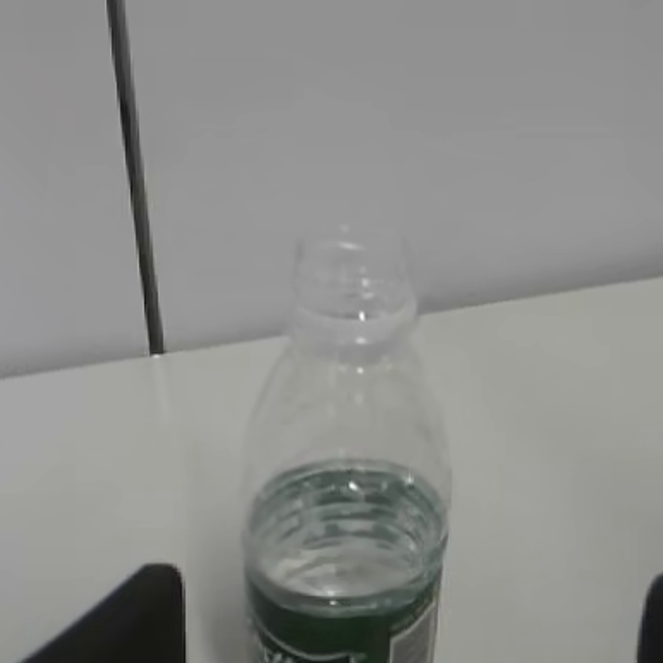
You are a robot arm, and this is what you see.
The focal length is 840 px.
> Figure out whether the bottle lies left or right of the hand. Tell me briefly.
Left, I think.
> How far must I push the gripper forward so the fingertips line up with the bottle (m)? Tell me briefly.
The bottle: 0.091 m.
